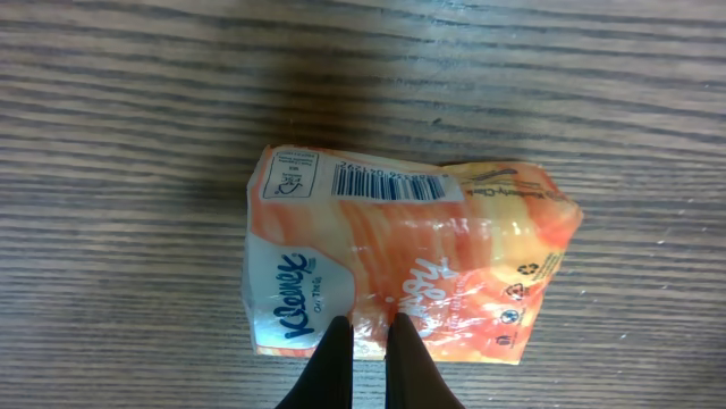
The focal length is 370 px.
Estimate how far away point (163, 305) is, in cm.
12.1
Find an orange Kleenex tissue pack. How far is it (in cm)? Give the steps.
Location: (410, 261)
Edge pixels: (245, 248), (557, 269)
Size in pixels = sqrt((557 - 245)^2 + (269 - 248)^2) = 313 px
Actual size: about 7.2 cm
Depth = focal length * actual size / size in pixels = 370 * 7.2 / 313 = 8.5 cm
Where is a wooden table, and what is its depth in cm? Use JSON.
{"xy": [114, 114], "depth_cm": 10.0}
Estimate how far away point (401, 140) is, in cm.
10.4
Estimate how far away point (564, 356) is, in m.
0.132
